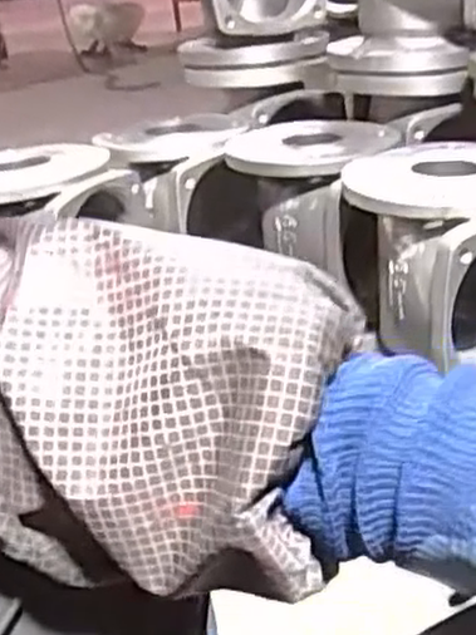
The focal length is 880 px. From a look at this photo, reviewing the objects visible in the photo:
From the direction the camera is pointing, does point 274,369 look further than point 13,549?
No

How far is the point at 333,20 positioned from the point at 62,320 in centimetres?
98.3

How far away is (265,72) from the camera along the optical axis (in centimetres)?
109.0

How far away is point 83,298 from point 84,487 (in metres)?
0.051

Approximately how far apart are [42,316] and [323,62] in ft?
2.961

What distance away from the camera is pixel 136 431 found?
8.91 inches

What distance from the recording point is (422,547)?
0.683 feet

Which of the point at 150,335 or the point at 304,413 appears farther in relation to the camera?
the point at 150,335

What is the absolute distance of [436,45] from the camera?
94.0cm

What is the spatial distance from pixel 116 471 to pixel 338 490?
0.058 m

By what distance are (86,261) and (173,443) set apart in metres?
0.061

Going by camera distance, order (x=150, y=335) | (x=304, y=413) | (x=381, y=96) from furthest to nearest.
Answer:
(x=381, y=96) > (x=150, y=335) > (x=304, y=413)

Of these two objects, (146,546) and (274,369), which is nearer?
(274,369)

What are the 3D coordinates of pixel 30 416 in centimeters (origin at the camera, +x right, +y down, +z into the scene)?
(-5.3, 2.6, 23.4)

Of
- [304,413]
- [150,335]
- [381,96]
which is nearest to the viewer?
[304,413]

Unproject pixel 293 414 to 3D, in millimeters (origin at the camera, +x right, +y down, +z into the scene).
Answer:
(13, 23, 207)

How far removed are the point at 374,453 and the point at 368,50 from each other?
0.829 meters

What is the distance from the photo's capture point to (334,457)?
21.3 cm

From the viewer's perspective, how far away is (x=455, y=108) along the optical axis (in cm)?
92.3

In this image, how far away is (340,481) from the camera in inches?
8.37

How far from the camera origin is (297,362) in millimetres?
209

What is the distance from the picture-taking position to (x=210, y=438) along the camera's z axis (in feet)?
0.732

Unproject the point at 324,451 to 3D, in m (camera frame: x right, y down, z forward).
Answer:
(0.021, 0.033, 0.213)
